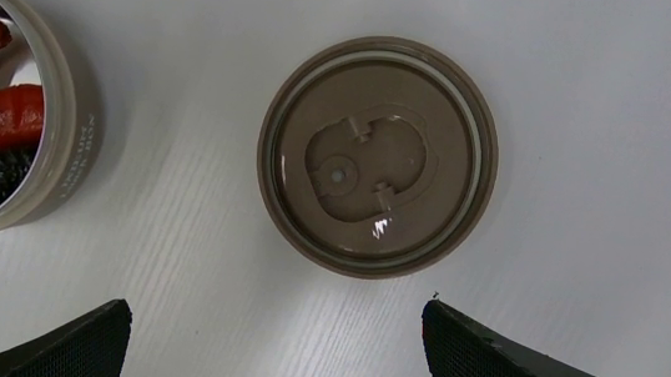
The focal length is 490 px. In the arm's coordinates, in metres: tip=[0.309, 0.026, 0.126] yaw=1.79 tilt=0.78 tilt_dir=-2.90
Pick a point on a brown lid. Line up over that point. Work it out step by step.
Brown lid: pixel (377, 162)
Spot straight below the gripper: (279, 263)
Error right in the picture ≈ 0.050 m
Error up in the picture ≈ 0.053 m
Picture right, in the arm's axes = (cos(yaw), sin(yaw)) = (cos(1.79), sin(1.79)) = (-0.217, 0.976)
Picture up, in the arm's axes = (-sin(yaw), cos(yaw)) = (-0.976, -0.217)
Move = error right · picture right + error up · picture up = 0.050 · (-0.217, 0.976) + 0.053 · (-0.976, -0.217) = (-0.063, 0.037) m
New position = tip + move = (0.309, 0.026) + (-0.063, 0.037) = (0.246, 0.063) m
Distance to move = √((-0.063)² + 0.037²) = 0.073 m
Lined up before moving (within 0.02 m)? 0.073 ≥ 0.02, so no
